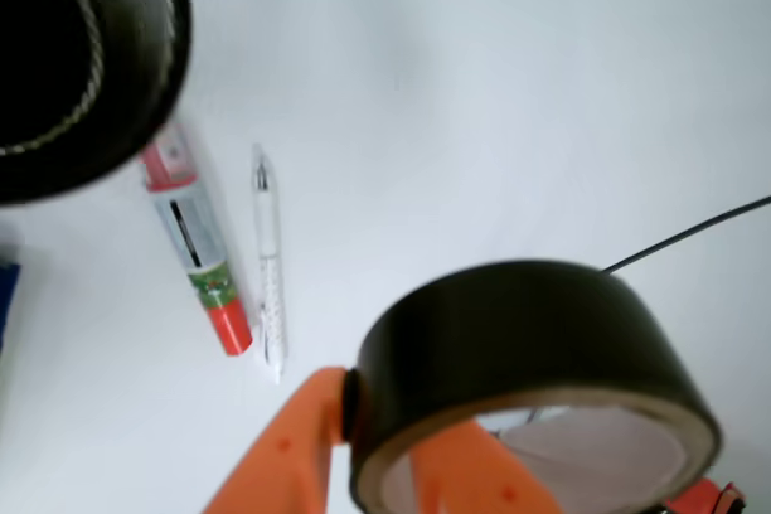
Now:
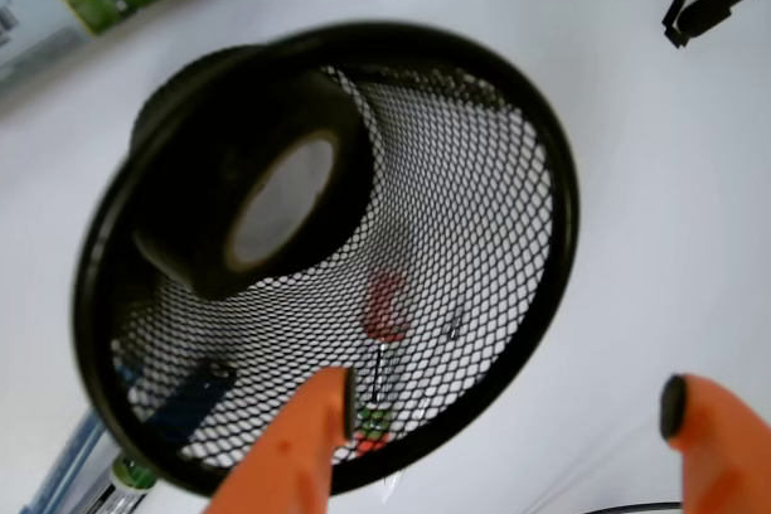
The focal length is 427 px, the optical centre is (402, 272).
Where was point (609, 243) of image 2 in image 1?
[391, 75]
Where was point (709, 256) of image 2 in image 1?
[498, 77]
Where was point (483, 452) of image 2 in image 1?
[367, 315]
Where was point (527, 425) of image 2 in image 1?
[399, 278]
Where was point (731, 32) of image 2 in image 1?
out of view
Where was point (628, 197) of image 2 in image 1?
[387, 23]
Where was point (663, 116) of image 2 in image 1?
out of view
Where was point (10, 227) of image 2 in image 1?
out of view
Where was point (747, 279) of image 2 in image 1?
[546, 97]
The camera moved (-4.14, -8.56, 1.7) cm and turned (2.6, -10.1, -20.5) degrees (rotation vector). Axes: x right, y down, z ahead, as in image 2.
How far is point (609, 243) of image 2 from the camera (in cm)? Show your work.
In image 1: (391, 75)
Lens distortion: small
Corrected for the turn = (391, 75) rotated by (-2.6, 10.1, 20.5) degrees = (532, 115)
Shift in y = 115 - 243 = -128 px
Pixels from centre = 115 - 272 = -157 px
Depth = (focal length * move down - pixels from centre * move ahead) / shift = (427 * (-8.56) - (-157) * 1.7) / (-128) = (-3655.12 - (-266.9)) / (-128) = -3388.22 / (-128) = 26.5 cm
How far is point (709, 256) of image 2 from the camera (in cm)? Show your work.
In image 1: (498, 77)
Lens distortion: small
Corrected for the turn = (498, 77) rotated by (-2.6, 10.1, 20.5) degrees = (641, 148)
Shift in y = 148 - 256 = -108 px
Pixels from centre = 148 - 272 = -124 px
Depth = (focal length * move down - pixels from centre * move ahead) / shift = (427 * (-8.56) - (-124) * 1.7) / (-108) = (-3655.12 - (-210.8)) / (-108) = -3444.32 / (-108) = 31.9 cm
